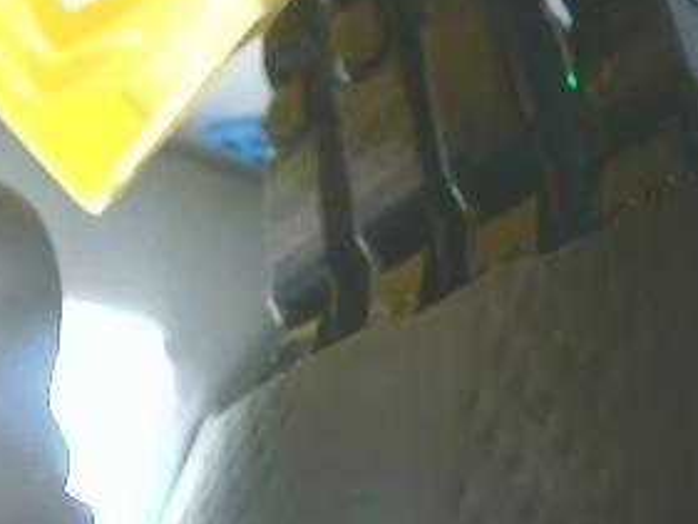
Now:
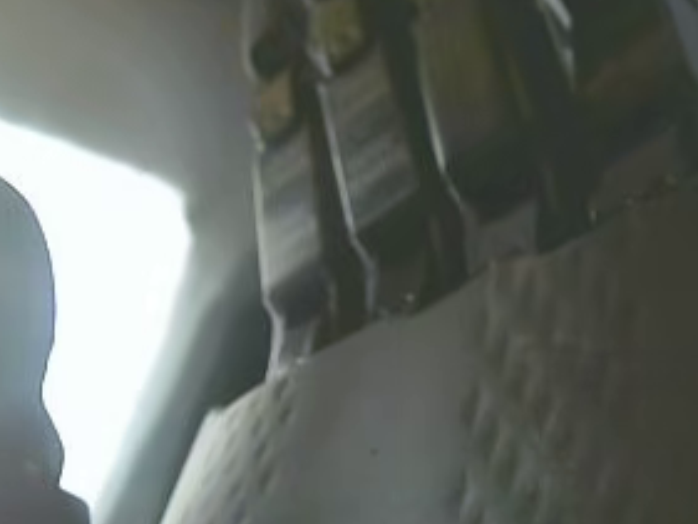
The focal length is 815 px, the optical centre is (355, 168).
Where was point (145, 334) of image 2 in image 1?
[142, 462]
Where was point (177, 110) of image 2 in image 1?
[153, 253]
